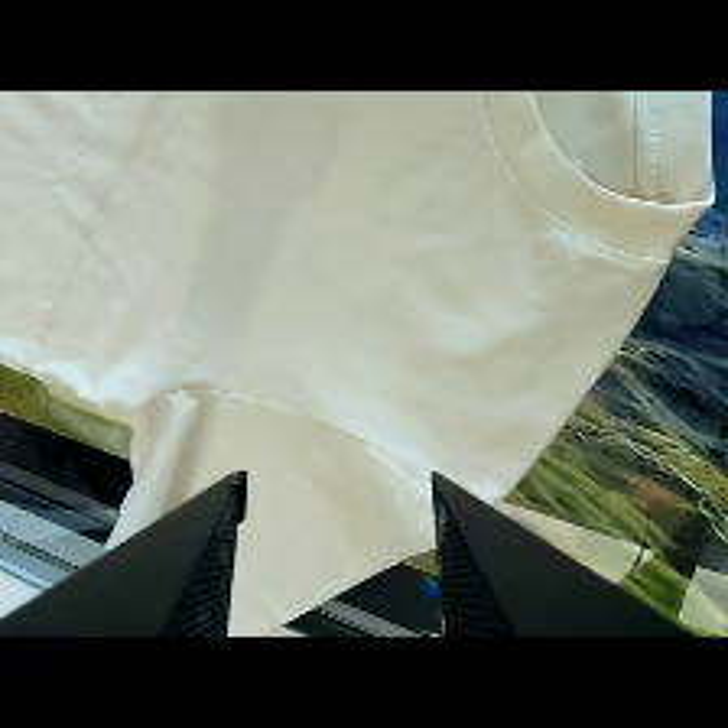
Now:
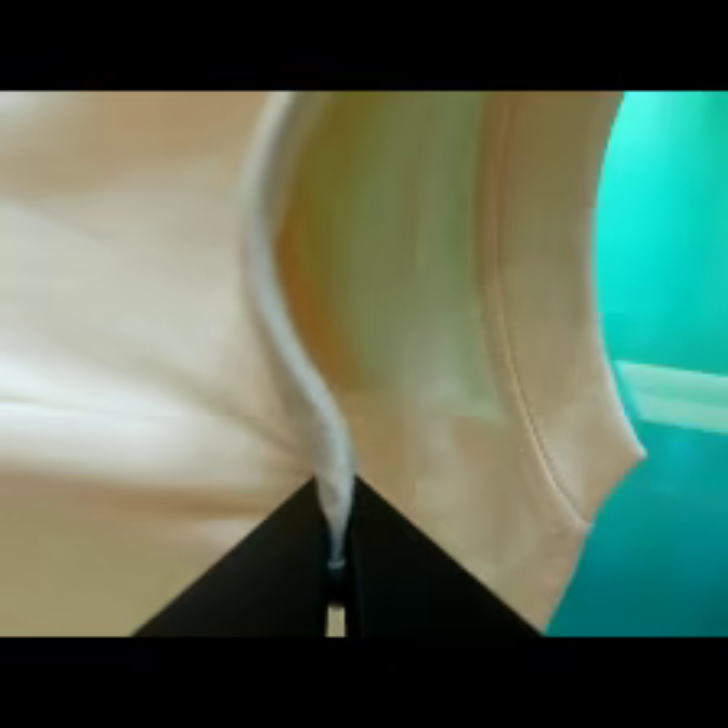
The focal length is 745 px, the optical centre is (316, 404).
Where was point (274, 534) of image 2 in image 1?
on the gripper
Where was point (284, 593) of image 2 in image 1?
on the gripper
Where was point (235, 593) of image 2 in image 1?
on the gripper
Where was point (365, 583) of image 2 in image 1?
on the gripper
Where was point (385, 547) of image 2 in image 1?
on the gripper
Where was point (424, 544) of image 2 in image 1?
on the gripper
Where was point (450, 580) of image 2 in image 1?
on the gripper
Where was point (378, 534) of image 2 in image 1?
on the gripper
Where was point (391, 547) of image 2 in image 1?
on the gripper
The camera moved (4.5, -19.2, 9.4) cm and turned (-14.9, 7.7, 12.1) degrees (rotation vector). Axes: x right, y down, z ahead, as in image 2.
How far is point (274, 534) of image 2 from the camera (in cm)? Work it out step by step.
In image 1: it moves with the camera, so can't triangulate
Depth by eye ≈ 12.9 cm
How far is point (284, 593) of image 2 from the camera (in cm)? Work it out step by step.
In image 1: it moves with the camera, so can't triangulate
Depth by eye ≈ 10.9 cm
